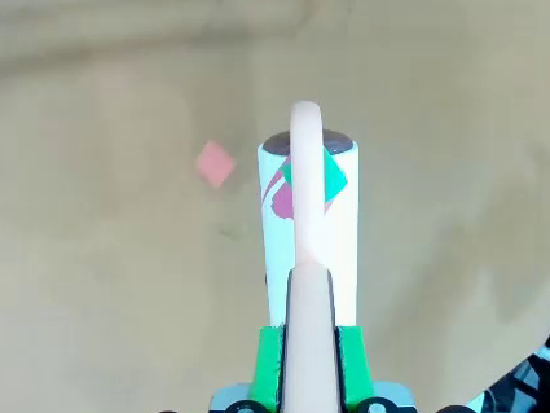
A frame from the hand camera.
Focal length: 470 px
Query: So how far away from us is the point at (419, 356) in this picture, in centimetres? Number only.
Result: 51.6
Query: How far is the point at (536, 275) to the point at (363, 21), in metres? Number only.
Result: 0.503
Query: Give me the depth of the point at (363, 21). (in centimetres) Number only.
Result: 35.6
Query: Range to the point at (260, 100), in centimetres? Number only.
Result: 32.9
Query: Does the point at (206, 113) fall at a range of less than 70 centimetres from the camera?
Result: yes
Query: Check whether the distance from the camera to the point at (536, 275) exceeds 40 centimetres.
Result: yes
